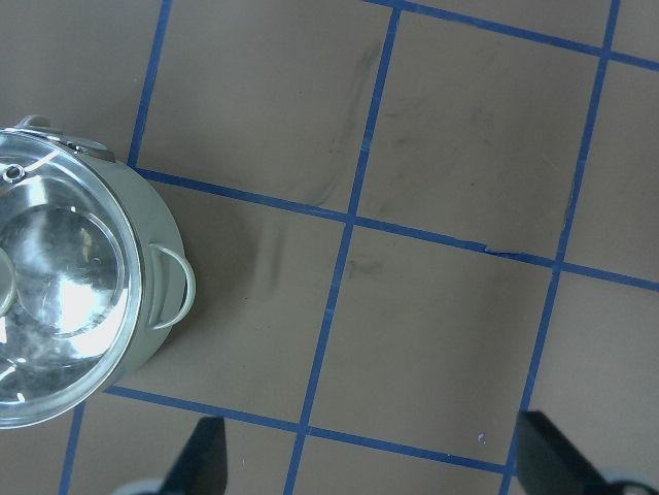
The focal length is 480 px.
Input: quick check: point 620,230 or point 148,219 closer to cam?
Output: point 148,219
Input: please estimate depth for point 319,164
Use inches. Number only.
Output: 20.4
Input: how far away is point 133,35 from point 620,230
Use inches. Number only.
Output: 22.5
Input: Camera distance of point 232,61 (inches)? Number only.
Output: 20.1
